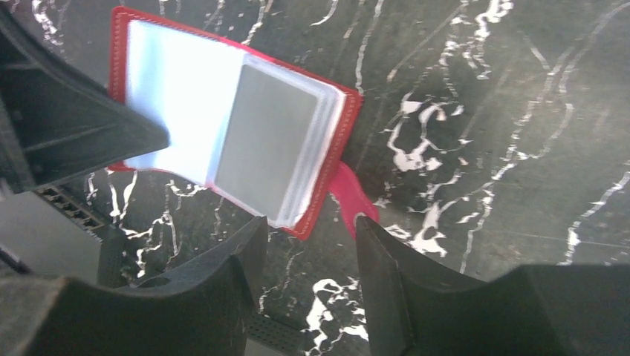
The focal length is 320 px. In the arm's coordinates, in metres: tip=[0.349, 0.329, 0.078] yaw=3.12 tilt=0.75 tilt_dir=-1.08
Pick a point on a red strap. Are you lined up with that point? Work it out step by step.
Red strap: pixel (351, 199)
Going straight down, the gripper lands at: (347, 194)
Gap right in the picture ≈ 0.003 m
Gap up in the picture ≈ -0.003 m
Picture right, in the arm's axes = (cos(yaw), sin(yaw)) = (cos(3.12), sin(3.12)) = (-1.000, 0.022)
Picture up, in the arm's axes = (-sin(yaw), cos(yaw)) = (-0.022, -1.000)
Move = gap right × picture right + gap up × picture up = 0.003 × (-1.000, 0.022) + (-0.003) × (-0.022, -1.000) = (-0.003, 0.003) m
Target = tip + move = (0.349, 0.329) + (-0.003, 0.003) = (0.346, 0.332) m
Length of the move = √((-0.003)² + 0.003²) = 0.004 m
Lined up (within 0.02 m)? 0.004 < 0.02, so yes
